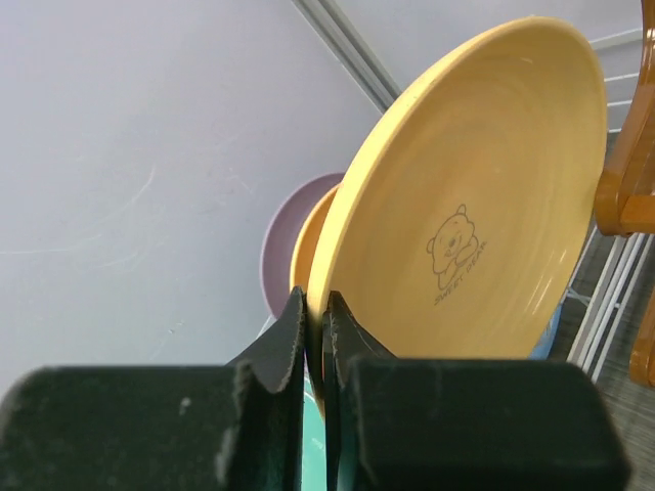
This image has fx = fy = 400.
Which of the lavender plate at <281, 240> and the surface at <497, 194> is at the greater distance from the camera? the lavender plate at <281, 240>
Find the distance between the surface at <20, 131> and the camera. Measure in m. 0.382 metres
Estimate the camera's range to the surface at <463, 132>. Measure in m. 0.168 metres
